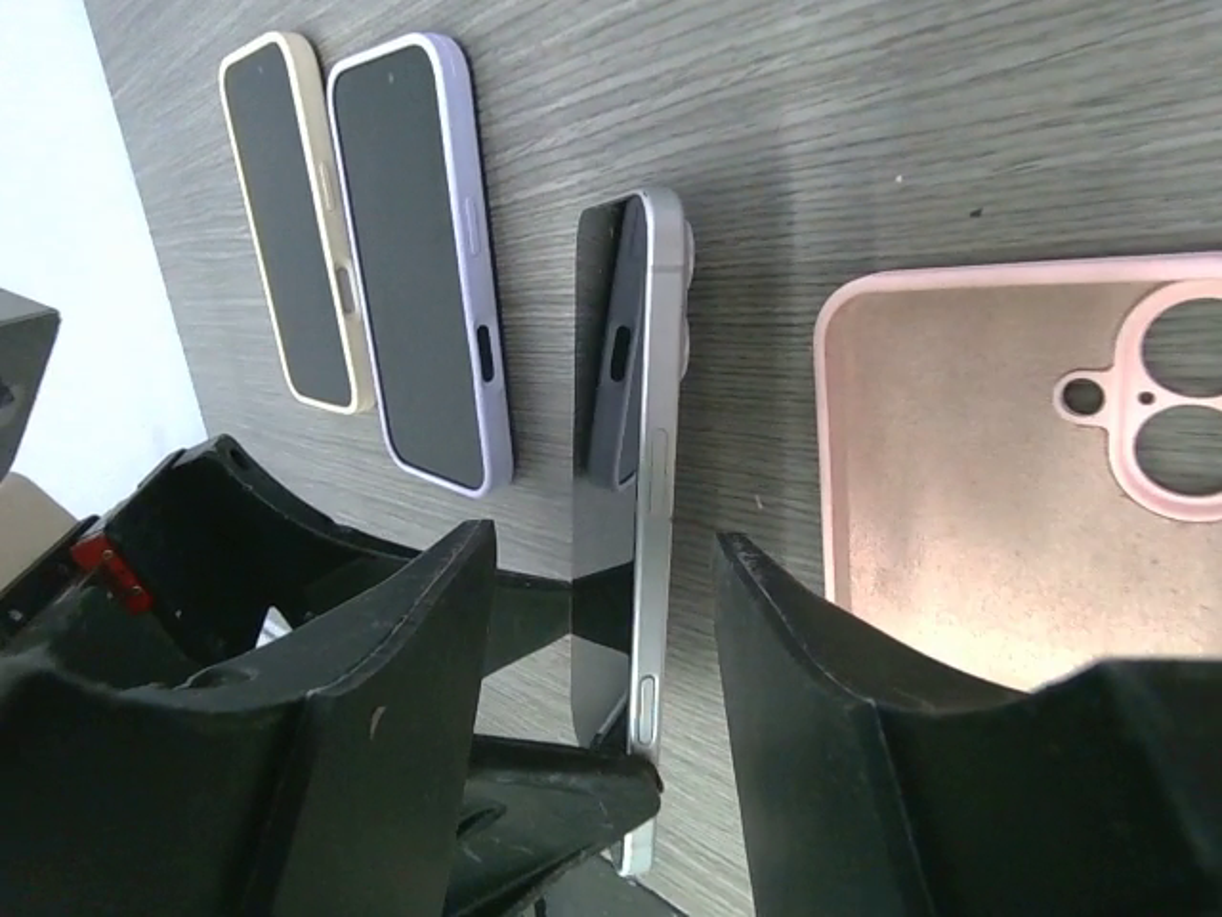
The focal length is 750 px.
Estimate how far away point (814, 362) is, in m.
0.173
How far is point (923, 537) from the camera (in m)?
0.167
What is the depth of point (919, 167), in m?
0.144
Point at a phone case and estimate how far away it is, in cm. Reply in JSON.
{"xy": [298, 56], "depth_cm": 27.6}
